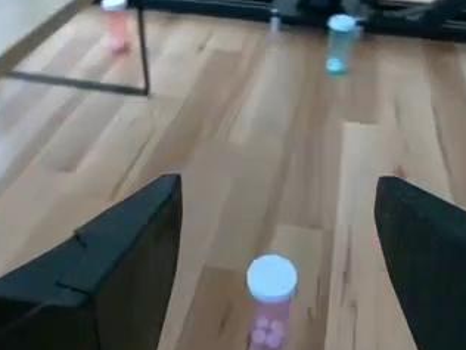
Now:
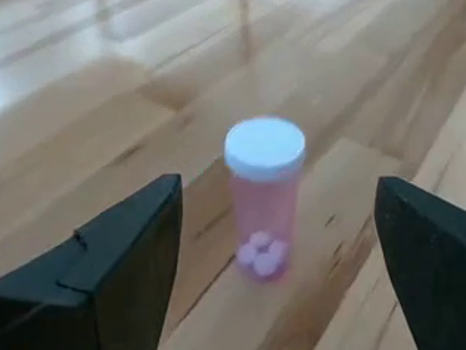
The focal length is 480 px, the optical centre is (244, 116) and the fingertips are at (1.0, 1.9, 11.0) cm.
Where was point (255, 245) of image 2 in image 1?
[263, 329]
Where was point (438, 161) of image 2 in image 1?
[344, 223]
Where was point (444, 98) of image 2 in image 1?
[331, 167]
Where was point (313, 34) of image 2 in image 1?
[222, 128]
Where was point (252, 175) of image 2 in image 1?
[266, 299]
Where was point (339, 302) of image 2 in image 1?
out of view
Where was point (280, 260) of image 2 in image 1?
[282, 334]
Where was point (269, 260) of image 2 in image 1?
[274, 337]
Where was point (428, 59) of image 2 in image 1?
[310, 132]
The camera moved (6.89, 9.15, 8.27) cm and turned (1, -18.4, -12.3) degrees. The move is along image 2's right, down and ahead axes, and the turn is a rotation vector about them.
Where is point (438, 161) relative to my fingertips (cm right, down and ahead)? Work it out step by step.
In image 1: (344, 223)
Lens distortion: small
With the camera's turn undone = (344, 223) rotated by (-1, 18.4, 12.3) degrees = (491, 285)
Shift in y = 285 - 161 = 124 px
Pixels from centre = 285 - 116 = 169 px
Depth = (focal length * move down - pixels from centre * move ahead) / shift = (480 * 9.15 - 169 * 8.27) / 124 = (4392 - 1397.63) / 124 = 2994.37 / 124 = 24.1 cm
Right of the camera = (x - centre x) * depth / focal length = (438 - 244) * 24.1 / 480 = 9.7 cm
Down from the camera = (y - centre y) * depth / focal length = (161 - 116) * 24.1 / 480 = 2.3 cm
Offset = (right, down, depth) - fingertips = (9.7, 2.3, 24.1) - (1.0, 1.9, 11.0) = (8.7, 0.4, 13.1) cm
Would closing now pinch that exact spot? no
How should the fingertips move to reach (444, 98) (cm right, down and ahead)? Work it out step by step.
In image 1: (331, 167)
Lens distortion: small
With the camera's turn undone = (331, 167) rotated by (-1, 18.4, 12.3) degrees = (489, 219)
Shift in y = 219 - 98 = 121 px
Pixels from centre = 219 - 116 = 103 px
Depth = (focal length * move down - pixels from centre * move ahead) / shift = (480 * 9.15 - 103 * 8.27) / 121 = (4392 - 851.81) / 121 = 3540.19 / 121 = 29.3 cm
Right of the camera = (x - centre x) * depth / focal length = (444 - 244) * 29.3 / 480 = 12.2 cm
Down from the camera = (y - centre y) * depth / focal length = (98 - 116) * 29.3 / 480 = -1.1 cm
Offset = (right, down, depth) - fingertips = (12.2, -1.1, 29.3) - (1.0, 1.9, 11.0) = (11.2, -3.0, 18.3) cm
Would closing now pinch that exact spot? no
